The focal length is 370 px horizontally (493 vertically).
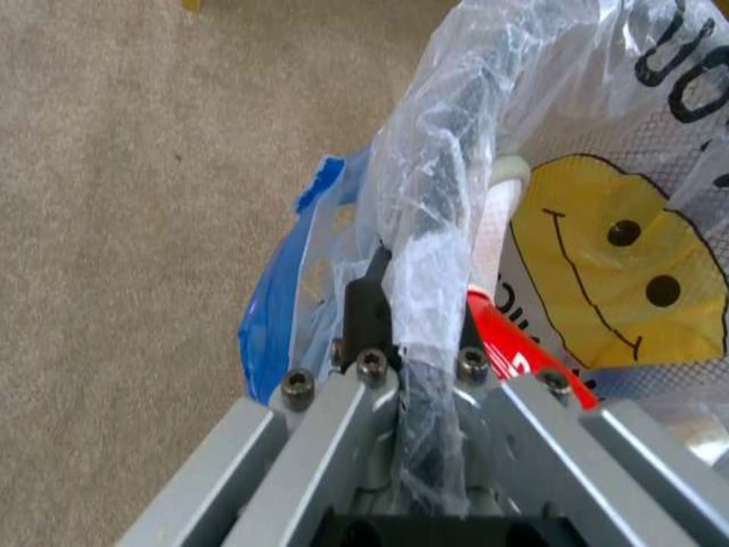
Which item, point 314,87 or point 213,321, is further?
point 314,87

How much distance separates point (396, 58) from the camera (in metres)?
0.704

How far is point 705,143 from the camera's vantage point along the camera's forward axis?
0.166 meters

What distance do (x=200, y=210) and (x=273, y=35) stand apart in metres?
0.279

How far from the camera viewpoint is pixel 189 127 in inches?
19.60

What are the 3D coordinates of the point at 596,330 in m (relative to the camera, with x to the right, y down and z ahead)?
(0.141, 0.026, 0.223)

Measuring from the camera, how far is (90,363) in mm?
369

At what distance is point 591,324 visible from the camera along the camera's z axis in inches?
8.85

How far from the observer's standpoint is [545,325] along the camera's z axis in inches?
9.53

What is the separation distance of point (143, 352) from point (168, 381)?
3.6 cm

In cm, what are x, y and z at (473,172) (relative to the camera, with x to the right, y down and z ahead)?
(3.5, -2.4, 11.8)

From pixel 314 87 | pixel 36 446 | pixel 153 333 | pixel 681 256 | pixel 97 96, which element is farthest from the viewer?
pixel 314 87

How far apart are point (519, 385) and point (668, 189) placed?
15.6 centimetres

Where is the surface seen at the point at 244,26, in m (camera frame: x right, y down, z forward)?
(-0.190, -0.295, 0.590)

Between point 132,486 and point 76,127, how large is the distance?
0.323m

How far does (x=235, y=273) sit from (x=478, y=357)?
1.327 feet

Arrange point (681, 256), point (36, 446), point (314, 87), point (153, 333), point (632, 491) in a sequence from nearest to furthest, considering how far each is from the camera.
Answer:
point (632, 491) → point (681, 256) → point (36, 446) → point (153, 333) → point (314, 87)

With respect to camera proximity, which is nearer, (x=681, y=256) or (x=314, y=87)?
(x=681, y=256)

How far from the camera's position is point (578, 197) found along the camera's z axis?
19.9 centimetres

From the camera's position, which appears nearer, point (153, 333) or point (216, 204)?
point (153, 333)

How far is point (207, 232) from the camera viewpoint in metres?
0.461

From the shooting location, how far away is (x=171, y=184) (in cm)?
46.3

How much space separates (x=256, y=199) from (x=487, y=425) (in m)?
0.457
